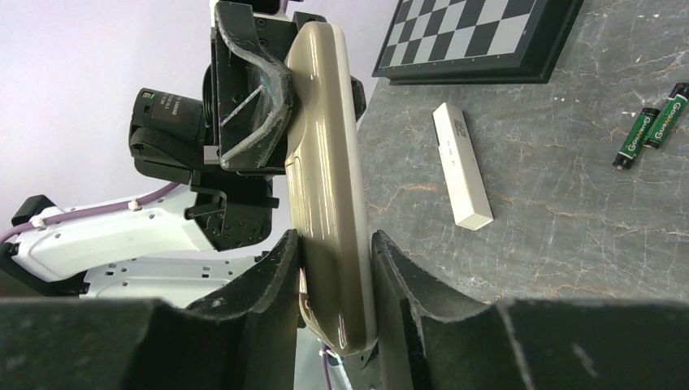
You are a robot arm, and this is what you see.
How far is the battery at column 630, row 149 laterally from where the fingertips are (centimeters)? right 19.8 centimeters
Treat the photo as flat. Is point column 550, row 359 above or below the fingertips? below
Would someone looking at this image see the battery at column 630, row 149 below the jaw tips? no
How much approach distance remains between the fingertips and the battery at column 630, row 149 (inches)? approx. 3.7 inches
